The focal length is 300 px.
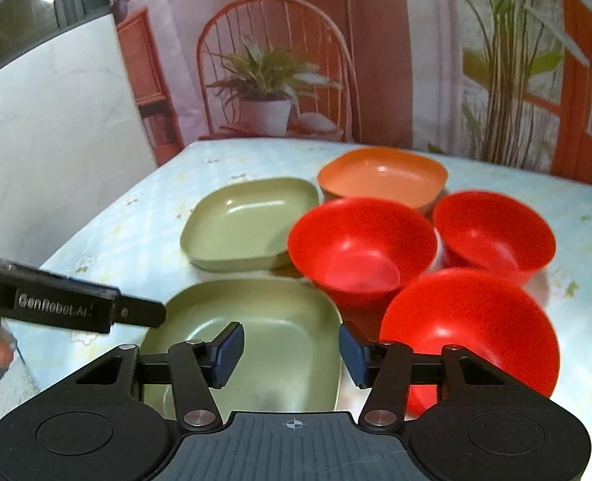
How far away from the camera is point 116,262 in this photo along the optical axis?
0.338 m

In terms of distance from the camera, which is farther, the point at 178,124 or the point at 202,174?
the point at 178,124

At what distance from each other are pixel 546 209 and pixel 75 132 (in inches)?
50.81

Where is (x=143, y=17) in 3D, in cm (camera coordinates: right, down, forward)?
(-42.0, -63.4, 61.0)

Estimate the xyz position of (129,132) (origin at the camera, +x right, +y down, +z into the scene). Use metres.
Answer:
(-0.633, -0.424, 1.000)

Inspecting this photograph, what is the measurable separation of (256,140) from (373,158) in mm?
296

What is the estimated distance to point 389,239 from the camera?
265 mm

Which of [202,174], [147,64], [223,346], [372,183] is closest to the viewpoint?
[223,346]

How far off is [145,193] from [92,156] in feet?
2.313

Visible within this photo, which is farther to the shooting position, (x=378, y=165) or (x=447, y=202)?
(x=378, y=165)

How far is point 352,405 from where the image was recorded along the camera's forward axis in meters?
0.171

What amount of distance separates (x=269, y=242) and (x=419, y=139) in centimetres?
40.5

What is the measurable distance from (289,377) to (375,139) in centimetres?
52.3

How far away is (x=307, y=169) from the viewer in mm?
451

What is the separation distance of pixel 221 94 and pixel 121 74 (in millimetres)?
549

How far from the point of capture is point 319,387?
18.2 cm

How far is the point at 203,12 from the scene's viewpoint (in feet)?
1.805

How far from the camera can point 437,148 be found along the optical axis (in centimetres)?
53.0

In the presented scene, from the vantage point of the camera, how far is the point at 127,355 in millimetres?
74

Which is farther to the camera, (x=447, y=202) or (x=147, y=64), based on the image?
(x=147, y=64)

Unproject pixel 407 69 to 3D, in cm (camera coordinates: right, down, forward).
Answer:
(20.1, -31.0, 46.3)

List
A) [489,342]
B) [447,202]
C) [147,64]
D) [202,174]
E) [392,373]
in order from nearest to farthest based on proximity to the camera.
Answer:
[392,373] < [489,342] < [447,202] < [202,174] < [147,64]

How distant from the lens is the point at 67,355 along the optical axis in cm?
22.2
